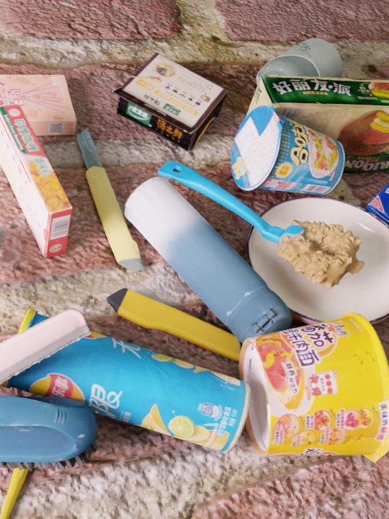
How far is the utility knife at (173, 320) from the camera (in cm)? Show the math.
Edge pixels: (107, 297), (240, 352)
Actual size parallel to the image plane ~ 14.9 cm
Size in the image = sqrt((240 - 107)**2 + (352 - 297)**2) = 144 px
Focal length ~ 660 px
Depth = focal length * actual size / size in the image = 660 * 14.9 / 144 = 68.3 cm
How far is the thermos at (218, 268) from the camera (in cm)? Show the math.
Edge pixels: (138, 186), (272, 332)
Actual size parallel to the image plane ~ 21.2 cm
Size in the image = sqrt((272 - 138)**2 + (332 - 186)**2) = 198 px
Depth = focal length * actual size / size in the image = 660 * 21.2 / 198 = 70.7 cm
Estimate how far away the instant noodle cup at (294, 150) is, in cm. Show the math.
Edge pixels: (231, 153), (344, 153)
Actual size parallel to the image plane ~ 13.4 cm
Size in the image = 344 - 231 = 113 px
Depth = focal length * actual size / size in the image = 660 * 13.4 / 113 = 78.3 cm
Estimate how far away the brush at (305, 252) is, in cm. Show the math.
Edge pixels: (169, 161), (343, 277)
Actual size parallel to the image plane ~ 23.2 cm
Size in the image = sqrt((343 - 169)**2 + (277 - 161)**2) = 209 px
Depth = focal length * actual size / size in the image = 660 * 23.2 / 209 = 73.3 cm
